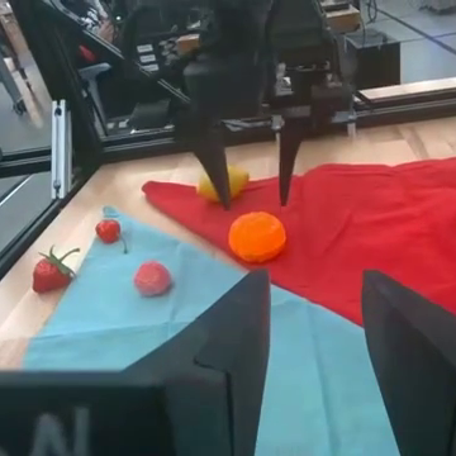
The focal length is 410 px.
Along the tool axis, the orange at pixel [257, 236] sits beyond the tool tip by 251 mm.
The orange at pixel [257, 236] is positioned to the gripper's left.
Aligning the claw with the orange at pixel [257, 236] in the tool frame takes 31 mm left and 85 mm down.
